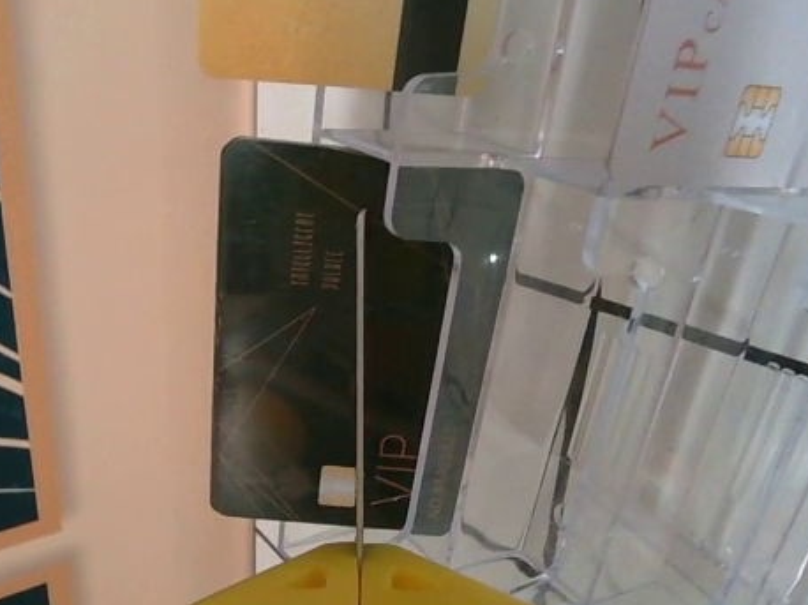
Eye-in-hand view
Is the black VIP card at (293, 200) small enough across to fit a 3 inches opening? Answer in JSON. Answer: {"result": true}
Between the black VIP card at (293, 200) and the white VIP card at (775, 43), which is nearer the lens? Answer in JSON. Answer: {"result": "white VIP card"}
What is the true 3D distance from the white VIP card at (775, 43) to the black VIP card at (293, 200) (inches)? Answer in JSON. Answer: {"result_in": 3.0}
